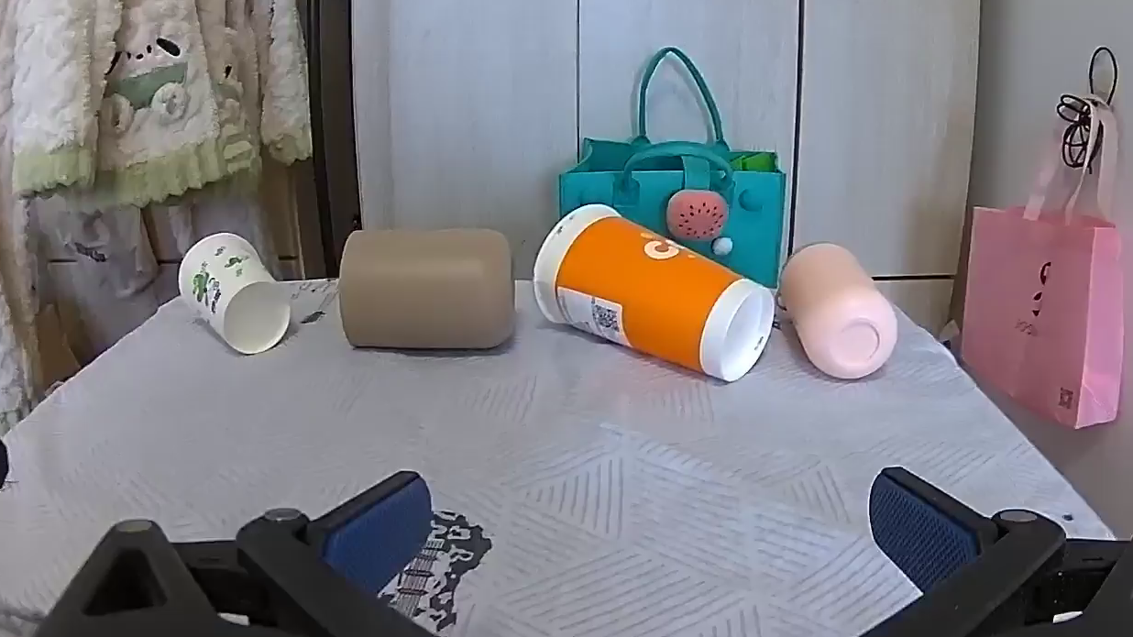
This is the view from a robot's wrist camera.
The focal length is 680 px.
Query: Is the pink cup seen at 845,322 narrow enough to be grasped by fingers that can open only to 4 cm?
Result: no
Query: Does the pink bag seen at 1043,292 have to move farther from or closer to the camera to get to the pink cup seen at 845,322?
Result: closer
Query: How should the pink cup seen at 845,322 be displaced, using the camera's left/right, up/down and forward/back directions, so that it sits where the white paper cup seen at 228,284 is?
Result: left: 39.3 cm, then up: 2.5 cm, then back: 0.1 cm
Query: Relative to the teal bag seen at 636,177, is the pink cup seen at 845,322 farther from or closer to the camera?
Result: closer
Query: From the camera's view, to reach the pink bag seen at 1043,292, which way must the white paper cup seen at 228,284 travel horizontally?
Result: right
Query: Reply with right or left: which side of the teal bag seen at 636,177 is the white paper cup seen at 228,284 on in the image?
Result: left
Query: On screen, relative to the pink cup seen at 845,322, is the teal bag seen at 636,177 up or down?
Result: up
